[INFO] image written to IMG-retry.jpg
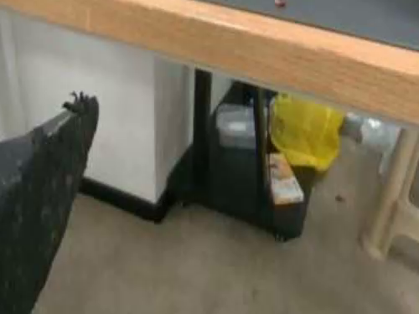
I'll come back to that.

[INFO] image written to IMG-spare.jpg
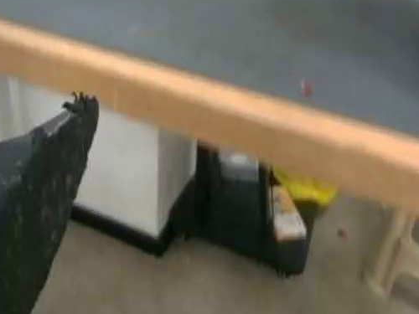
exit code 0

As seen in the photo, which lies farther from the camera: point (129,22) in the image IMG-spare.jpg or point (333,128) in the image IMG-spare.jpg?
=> Point (129,22) in the image IMG-spare.jpg.
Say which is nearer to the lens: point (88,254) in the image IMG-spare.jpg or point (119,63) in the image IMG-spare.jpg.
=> Point (119,63) in the image IMG-spare.jpg.
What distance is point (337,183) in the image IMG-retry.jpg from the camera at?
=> ~1.43 meters.
